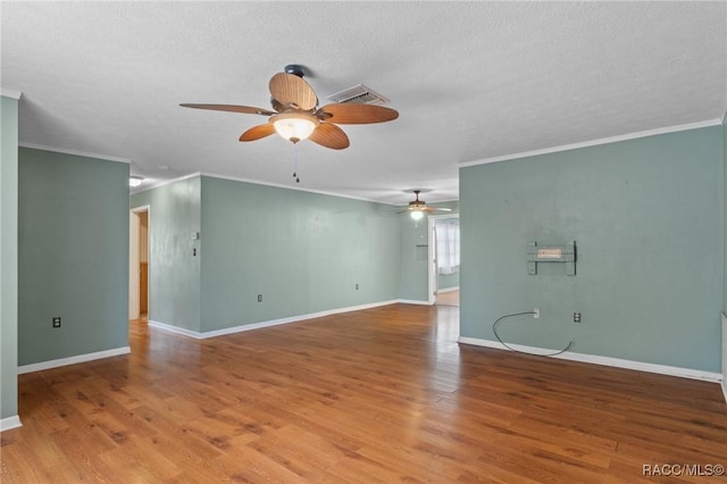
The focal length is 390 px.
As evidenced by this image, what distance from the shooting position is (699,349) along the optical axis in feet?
12.1

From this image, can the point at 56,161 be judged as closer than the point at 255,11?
No

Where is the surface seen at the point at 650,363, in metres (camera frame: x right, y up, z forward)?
(2.90, -1.22, 3.92)

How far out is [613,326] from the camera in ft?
13.5

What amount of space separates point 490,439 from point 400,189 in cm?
521

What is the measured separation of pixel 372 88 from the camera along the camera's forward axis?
8.98 ft

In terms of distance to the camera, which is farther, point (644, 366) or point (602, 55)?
point (644, 366)

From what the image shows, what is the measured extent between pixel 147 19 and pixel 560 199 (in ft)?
14.1

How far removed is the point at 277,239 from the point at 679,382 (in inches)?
219

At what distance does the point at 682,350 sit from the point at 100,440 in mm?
4988

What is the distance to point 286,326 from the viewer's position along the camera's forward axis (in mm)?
6441

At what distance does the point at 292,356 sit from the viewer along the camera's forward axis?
15.3 ft

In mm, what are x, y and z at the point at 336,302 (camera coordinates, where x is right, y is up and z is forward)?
(-536, -1220, 7801)

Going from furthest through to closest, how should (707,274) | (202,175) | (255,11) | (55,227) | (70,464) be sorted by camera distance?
(202,175)
(55,227)
(707,274)
(70,464)
(255,11)

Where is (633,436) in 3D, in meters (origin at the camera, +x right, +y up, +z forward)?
(1.79, -1.29, 2.58)

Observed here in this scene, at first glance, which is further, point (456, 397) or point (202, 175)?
point (202, 175)

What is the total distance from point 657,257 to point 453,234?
7846mm

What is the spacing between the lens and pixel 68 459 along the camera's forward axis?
237 cm

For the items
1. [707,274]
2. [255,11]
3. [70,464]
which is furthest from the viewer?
[707,274]

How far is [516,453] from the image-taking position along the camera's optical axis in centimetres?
237

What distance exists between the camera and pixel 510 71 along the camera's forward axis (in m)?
2.55

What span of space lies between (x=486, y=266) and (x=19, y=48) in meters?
4.78

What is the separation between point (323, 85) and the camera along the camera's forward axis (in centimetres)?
270
